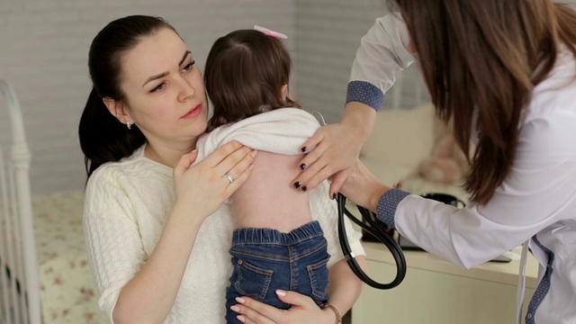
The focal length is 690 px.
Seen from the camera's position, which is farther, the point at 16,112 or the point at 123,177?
the point at 16,112

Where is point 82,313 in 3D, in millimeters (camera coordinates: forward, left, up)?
(2701, 807, -595)

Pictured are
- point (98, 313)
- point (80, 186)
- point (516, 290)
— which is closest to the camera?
point (516, 290)

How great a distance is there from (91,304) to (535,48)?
7.13ft

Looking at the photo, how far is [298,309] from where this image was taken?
133cm

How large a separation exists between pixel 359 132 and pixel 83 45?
2605 mm

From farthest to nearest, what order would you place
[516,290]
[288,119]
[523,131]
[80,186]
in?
[80,186] > [516,290] > [288,119] > [523,131]

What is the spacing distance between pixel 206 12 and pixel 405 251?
2293 millimetres

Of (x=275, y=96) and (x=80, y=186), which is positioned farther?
(x=80, y=186)

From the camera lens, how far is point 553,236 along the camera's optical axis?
1250mm

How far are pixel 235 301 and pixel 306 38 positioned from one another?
9.81ft

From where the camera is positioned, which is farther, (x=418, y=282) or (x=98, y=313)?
(x=98, y=313)

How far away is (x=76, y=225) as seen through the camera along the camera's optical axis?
3.05 metres

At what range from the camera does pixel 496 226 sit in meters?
1.16

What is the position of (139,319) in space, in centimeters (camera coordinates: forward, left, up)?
(128, 28, -29)

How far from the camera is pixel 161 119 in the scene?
1396 millimetres

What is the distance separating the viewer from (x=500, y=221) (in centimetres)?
115

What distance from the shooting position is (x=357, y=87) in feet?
5.15

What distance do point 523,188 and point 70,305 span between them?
207 cm

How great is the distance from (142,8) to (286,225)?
2.79 m

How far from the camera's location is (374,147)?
293 centimetres

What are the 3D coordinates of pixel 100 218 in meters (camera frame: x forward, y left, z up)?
(1.36, 0.37, -0.11)

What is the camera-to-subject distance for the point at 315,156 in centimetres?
133
